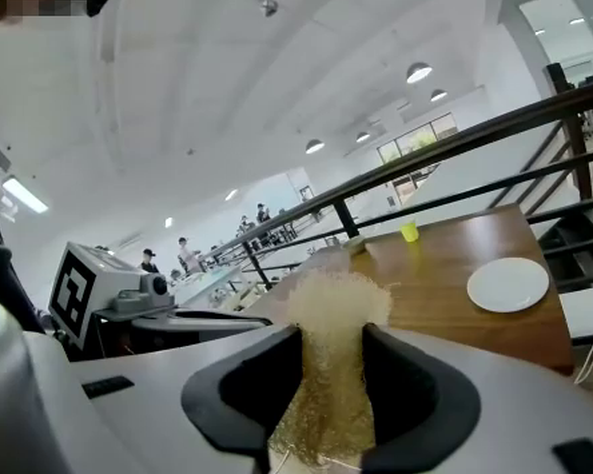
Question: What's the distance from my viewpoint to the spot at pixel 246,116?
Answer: around 407.7 centimetres

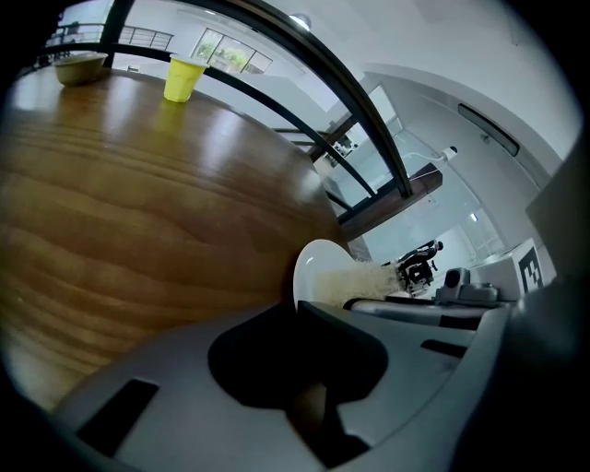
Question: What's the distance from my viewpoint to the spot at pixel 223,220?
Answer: around 12.1 centimetres

